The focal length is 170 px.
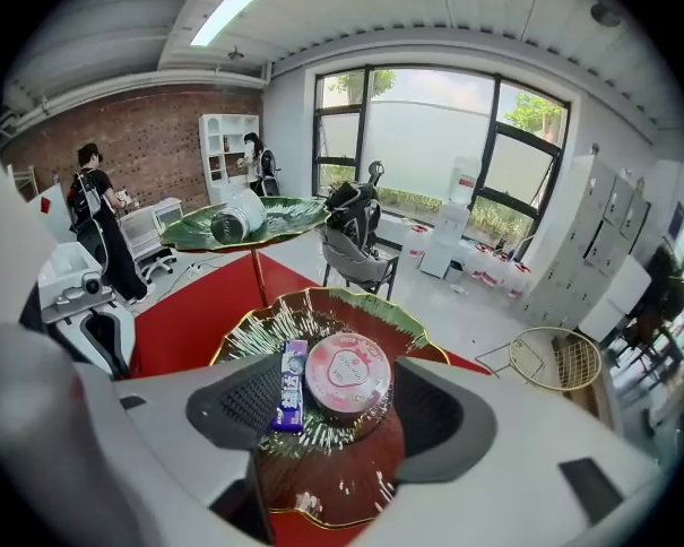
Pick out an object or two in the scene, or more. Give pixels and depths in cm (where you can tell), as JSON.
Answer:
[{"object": "pink round tin", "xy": [343, 374]}, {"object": "pale blue roll", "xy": [237, 223], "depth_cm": 13.1}, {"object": "purple stick pack", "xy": [288, 384], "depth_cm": 12.0}]

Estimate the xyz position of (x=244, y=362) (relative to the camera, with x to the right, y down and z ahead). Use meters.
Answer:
(-0.049, 0.045, 0.073)

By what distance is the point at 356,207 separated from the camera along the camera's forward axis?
2.280 ft

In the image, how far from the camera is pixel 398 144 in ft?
6.712

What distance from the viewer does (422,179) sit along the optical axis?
213.3cm

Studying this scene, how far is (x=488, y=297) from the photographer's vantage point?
1720 mm

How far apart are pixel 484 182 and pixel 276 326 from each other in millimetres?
2682

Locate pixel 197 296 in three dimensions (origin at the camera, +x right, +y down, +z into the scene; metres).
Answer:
(-0.422, 0.068, 0.407)

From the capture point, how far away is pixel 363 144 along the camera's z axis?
7.454ft

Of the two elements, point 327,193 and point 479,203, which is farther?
point 327,193

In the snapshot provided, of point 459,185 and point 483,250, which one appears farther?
point 483,250

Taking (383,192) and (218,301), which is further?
(383,192)

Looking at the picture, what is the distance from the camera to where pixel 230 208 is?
0.133m

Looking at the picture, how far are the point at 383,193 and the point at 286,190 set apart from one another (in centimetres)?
193.5

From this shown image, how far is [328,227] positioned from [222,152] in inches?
118.74

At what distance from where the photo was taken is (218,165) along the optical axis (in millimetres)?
2312

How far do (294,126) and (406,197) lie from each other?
228.8 centimetres

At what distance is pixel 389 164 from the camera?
2266 mm
